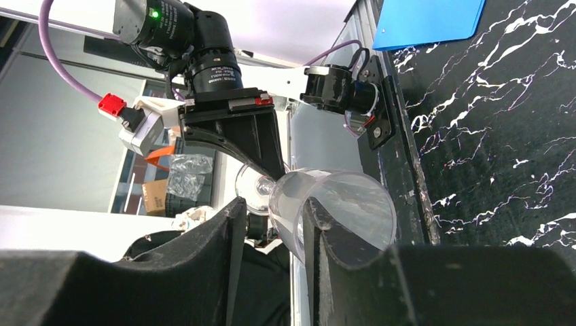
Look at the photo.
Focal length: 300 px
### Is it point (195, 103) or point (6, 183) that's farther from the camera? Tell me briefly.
Point (6, 183) is the more distant one.

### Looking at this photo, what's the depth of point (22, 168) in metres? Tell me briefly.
It's 2.41 m away.

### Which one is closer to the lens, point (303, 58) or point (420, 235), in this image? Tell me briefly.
Point (420, 235) is nearer.

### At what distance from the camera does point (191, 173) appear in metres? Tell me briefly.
It's roughly 2.30 m from the lens.

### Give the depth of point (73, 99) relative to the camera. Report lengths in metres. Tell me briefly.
Estimated at 2.80 m.

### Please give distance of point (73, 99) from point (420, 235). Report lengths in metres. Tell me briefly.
Best guess: 3.35 m.

